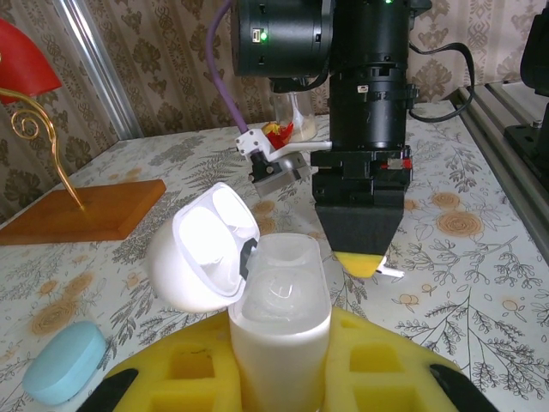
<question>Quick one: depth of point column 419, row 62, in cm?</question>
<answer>60.4 centimetres</answer>
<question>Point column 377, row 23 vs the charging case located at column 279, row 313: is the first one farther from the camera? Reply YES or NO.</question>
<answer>YES</answer>
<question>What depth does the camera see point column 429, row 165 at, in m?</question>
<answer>0.411 metres</answer>
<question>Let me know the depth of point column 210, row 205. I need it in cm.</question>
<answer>8.6 centimetres</answer>
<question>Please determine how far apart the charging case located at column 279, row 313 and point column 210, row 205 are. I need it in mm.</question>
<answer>32 millimetres</answer>
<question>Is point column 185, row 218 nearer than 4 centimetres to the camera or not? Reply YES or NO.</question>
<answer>NO</answer>
